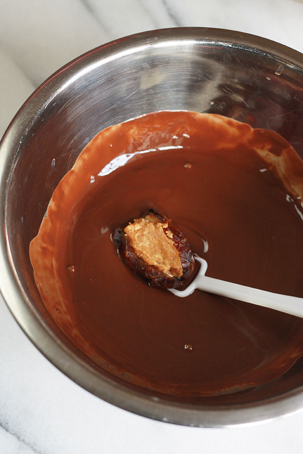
Could you estimate how far the date fruit at (155, 250) is from the camera? Report lengths in centimetres. 35.9 centimeters
At what distance from the camera does the peanut butter filling at (154, 245) appear? Report lengths in centimetres. 35.9 centimeters
Can you tell how far the spot at (266, 261) is from the camera? Report lengths in centimetres. 37.1 centimeters
Tell me the distance from the viewpoint to the spot at (280, 222). Report lengths in centimetres. 38.4 centimeters
What's the camera's distance to the spot at (231, 119)? Report lengths in centimetres. 39.0 centimeters
Give me the direct distance from the peanut butter filling at (154, 245) to the spot at (240, 201). Report lengths in centimetres. 6.1 centimeters
For this image, determine the depth of the spot at (240, 201). Report lengths in centimetres. 38.6 centimeters
